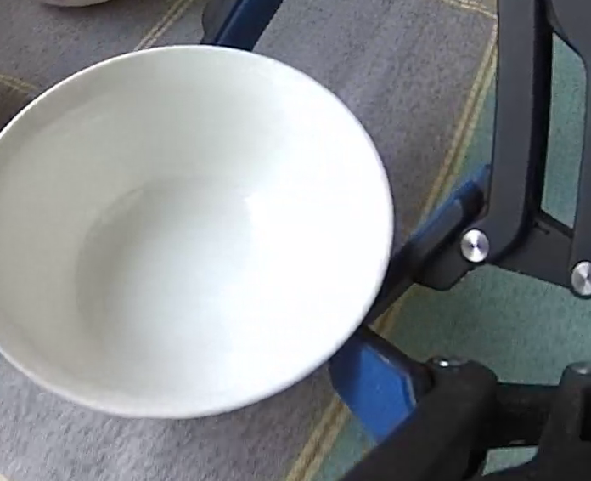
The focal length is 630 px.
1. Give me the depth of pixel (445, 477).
0.079m
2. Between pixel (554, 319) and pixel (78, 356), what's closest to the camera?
pixel (78, 356)
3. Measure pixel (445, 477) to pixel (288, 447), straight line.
0.118m
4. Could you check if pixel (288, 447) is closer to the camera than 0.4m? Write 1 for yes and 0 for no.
1
